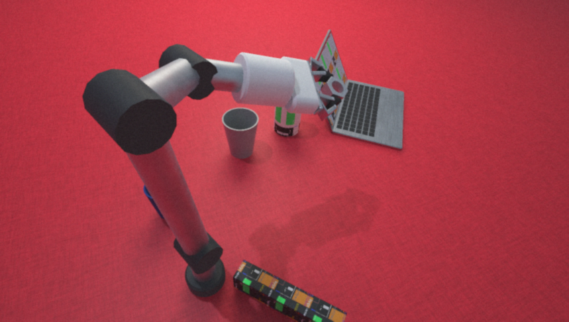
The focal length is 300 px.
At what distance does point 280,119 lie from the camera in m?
0.82

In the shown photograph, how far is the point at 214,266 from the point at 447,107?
91.2cm

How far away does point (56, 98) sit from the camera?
2.976 ft

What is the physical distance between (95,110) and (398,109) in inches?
35.59

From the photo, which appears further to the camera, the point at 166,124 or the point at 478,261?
the point at 478,261

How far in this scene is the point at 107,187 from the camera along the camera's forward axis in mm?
700

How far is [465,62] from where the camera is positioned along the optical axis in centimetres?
126.4

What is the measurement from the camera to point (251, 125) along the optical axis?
0.79 metres

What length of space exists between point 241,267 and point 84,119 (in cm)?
64.9

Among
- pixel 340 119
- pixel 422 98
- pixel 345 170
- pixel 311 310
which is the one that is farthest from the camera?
pixel 422 98

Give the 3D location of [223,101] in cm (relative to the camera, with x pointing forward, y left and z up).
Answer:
(95.6, 19.3, 18.7)

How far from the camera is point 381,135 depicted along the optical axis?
88.2 cm

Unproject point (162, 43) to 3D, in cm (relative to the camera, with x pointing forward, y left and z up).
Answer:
(118.0, 47.6, 45.5)

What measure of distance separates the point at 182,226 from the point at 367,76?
94.2cm

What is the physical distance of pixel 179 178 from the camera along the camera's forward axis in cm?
33.5

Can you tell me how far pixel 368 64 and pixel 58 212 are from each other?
109.1cm

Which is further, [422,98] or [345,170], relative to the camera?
[422,98]

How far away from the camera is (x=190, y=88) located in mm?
362

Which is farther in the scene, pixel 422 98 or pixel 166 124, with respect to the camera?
pixel 422 98

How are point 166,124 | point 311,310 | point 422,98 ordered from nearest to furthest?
point 166,124 → point 311,310 → point 422,98

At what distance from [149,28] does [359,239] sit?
3.894 feet

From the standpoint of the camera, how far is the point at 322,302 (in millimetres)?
513

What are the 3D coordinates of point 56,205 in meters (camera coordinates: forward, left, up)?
(0.658, 0.495, -0.097)
